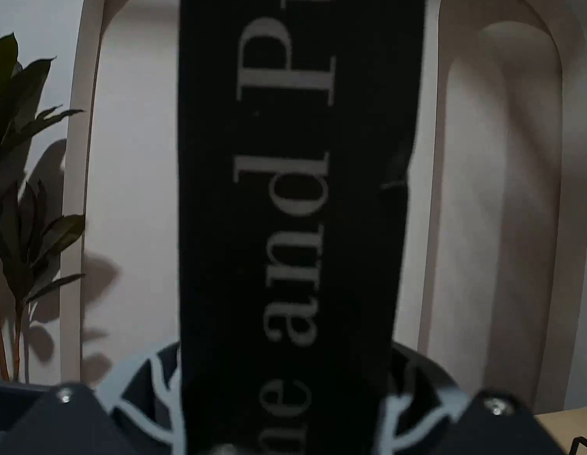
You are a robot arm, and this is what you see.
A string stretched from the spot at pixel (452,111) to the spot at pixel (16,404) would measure 5.7 feet.
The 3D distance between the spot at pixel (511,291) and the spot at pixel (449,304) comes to 1.1 feet.
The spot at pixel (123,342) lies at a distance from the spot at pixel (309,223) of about 5.2 feet.
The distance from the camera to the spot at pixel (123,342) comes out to 4.7 feet.
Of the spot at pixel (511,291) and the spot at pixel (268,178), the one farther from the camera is the spot at pixel (511,291).
